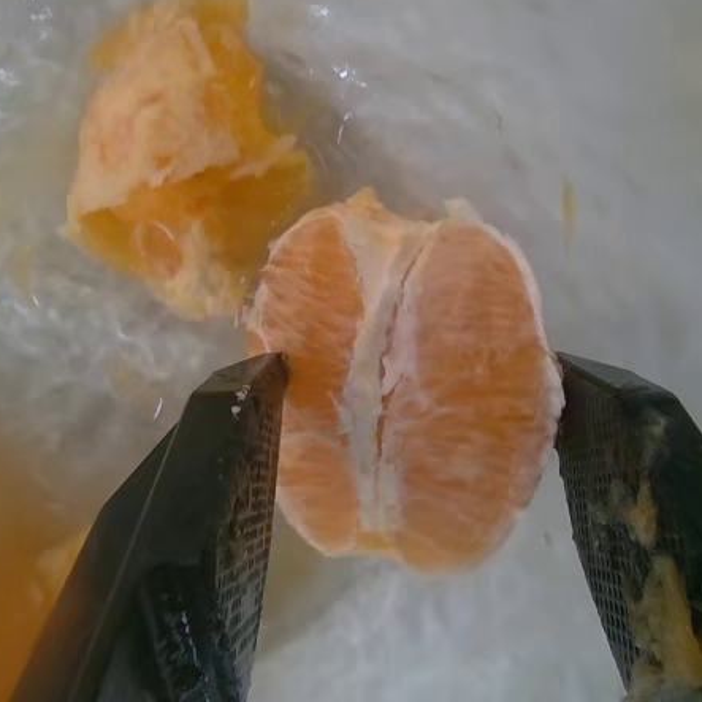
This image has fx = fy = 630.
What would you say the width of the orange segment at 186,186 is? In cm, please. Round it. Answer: roughly 4 cm
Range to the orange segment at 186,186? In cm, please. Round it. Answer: roughly 10 cm
